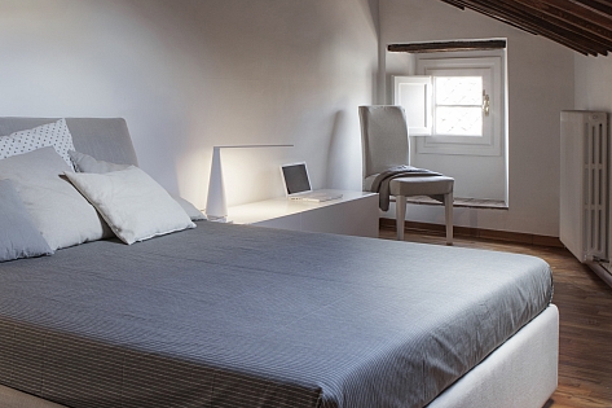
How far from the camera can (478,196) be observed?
736 cm

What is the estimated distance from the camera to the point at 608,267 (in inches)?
217

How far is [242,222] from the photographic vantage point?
4.73 m

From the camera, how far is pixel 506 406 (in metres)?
2.75

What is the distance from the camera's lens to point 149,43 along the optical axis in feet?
15.1

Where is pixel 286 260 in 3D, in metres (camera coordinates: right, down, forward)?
(-0.08, 0.21, 3.05)

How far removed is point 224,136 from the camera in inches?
210

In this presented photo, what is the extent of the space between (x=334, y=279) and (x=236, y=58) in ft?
9.89

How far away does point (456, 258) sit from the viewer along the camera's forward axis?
3170 millimetres

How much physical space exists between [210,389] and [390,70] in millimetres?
5914

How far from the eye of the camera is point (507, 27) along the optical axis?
6.72 meters

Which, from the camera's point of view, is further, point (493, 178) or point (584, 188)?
point (493, 178)

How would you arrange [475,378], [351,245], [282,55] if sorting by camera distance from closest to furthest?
[475,378] → [351,245] → [282,55]

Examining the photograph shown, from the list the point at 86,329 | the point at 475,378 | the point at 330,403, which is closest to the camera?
the point at 330,403

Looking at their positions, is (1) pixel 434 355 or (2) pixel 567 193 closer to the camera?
(1) pixel 434 355

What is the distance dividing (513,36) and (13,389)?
5.49 metres

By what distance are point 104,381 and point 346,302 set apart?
769 mm

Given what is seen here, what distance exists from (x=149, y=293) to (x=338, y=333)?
26.8 inches

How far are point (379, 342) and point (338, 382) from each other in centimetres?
30

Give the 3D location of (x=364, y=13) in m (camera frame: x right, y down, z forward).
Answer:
(0.51, -1.68, 7.09)

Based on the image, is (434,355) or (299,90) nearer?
(434,355)

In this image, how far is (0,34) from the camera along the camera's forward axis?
3681mm

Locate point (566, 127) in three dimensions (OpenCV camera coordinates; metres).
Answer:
(1.86, -0.56, 6.04)
